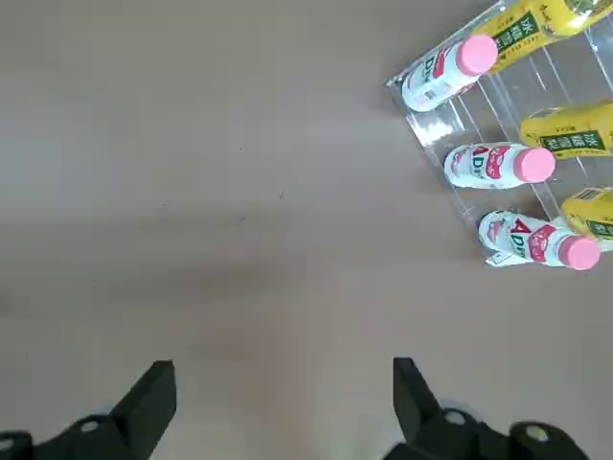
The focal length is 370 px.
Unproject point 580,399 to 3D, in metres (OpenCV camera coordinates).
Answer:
(0.508, 0.312, 0.685)

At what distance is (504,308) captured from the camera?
2.138ft

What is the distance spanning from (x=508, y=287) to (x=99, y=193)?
71.0cm

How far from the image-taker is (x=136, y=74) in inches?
22.42

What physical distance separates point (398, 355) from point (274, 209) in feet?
1.117

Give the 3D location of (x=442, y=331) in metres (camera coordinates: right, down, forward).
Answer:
(0.240, 0.177, 0.656)

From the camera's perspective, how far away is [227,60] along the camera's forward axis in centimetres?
57.0

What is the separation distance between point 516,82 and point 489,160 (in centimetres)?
20.9

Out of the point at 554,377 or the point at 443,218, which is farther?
the point at 554,377

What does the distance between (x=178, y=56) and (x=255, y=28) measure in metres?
0.125

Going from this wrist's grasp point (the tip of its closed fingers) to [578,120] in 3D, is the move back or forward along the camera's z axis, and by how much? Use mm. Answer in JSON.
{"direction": "forward", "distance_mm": 245}

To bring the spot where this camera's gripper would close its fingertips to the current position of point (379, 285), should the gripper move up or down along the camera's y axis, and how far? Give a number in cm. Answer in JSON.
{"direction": "down", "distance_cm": 3.7}

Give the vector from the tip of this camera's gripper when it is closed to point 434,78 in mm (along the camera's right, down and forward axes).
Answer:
(165, -245, 302)

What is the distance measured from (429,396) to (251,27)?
0.593 metres

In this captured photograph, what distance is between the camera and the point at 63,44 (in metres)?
0.559

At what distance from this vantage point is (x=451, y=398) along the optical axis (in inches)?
26.70

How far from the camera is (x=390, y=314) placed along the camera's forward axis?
648 millimetres

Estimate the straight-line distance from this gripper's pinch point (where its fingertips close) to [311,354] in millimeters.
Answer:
526

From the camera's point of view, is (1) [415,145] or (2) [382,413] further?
(2) [382,413]

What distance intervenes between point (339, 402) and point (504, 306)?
1.121 feet

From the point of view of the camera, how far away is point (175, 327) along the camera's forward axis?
0.640 m

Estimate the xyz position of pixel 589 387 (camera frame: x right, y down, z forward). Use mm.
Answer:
(521, 289, 682)

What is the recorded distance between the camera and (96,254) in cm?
61.5

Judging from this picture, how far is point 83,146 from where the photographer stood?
0.585 m
